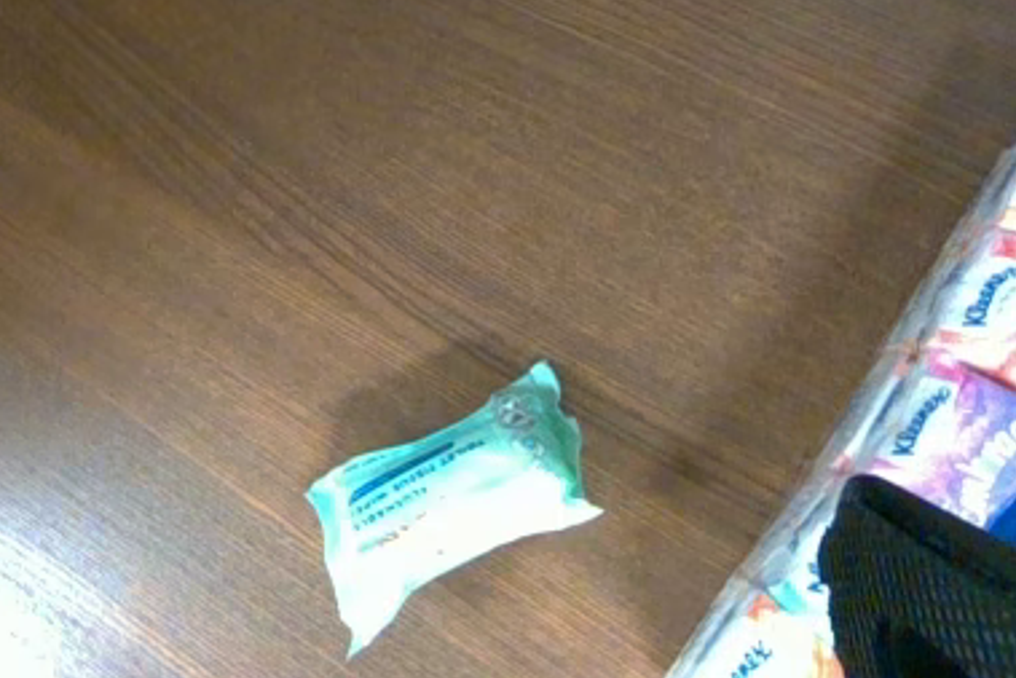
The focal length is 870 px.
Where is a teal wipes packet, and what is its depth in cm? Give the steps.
Position in the image: (424, 502)
Opposite edges: (327, 570), (580, 440)
Apparent size = sqrt((580 - 327)**2 + (570 - 440)**2) = 284 px
Real size ~ 11.4 cm
Distance from the camera = focal length * real size / apparent size = 870 * 11.4 / 284 = 34.9 cm
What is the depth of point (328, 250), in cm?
42.5
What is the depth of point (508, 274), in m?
0.41
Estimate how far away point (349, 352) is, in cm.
40.9
